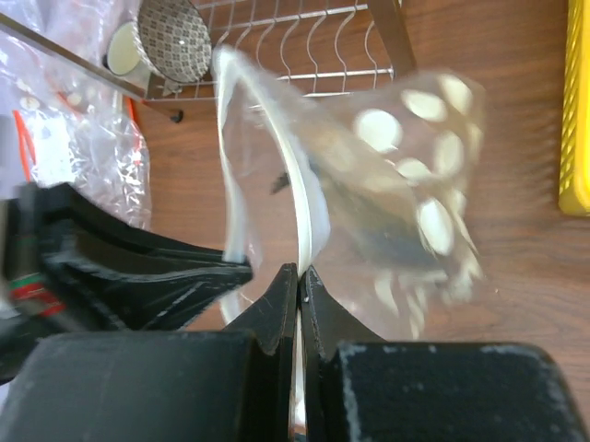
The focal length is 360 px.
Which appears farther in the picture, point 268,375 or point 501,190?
point 501,190

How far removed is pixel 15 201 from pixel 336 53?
42.2 cm

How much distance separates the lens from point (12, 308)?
0.138m

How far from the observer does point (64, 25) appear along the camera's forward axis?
0.560 metres

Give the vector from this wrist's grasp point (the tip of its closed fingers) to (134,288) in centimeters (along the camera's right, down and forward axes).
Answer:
(-8.8, 1.5, 4.3)

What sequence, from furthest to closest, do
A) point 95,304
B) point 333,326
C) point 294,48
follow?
1. point 294,48
2. point 95,304
3. point 333,326

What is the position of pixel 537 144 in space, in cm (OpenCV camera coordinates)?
(24.5, -8.6, 37.3)

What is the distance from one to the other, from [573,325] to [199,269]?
0.357 m

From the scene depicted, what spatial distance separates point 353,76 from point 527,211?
261 mm

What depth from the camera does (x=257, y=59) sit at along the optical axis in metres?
0.536

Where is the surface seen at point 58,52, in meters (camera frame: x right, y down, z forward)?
(-0.282, -0.201, 0.414)

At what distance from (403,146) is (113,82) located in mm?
391

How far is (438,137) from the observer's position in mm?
399

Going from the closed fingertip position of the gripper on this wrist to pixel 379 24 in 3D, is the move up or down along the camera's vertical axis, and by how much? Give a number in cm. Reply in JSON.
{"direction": "up", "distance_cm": 17.6}

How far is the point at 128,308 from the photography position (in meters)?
0.196

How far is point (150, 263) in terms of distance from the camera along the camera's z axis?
0.190m

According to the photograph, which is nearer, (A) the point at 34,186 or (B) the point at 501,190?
(A) the point at 34,186

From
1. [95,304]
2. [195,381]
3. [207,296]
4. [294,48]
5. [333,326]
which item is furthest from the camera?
[294,48]

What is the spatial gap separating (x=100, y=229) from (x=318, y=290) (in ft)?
0.412

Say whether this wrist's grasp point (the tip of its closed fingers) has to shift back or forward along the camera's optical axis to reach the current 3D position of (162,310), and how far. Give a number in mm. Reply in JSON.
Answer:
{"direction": "forward", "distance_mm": 65}

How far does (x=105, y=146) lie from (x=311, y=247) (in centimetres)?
60.1

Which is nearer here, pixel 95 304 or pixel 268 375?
pixel 268 375

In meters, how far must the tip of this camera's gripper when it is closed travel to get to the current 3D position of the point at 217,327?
0.417

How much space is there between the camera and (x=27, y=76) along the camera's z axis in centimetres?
59.8

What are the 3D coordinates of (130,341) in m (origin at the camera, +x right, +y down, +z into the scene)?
(-0.016, 0.011, 0.033)

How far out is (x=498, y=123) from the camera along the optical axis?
0.391 m

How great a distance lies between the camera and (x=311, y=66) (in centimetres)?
49.4
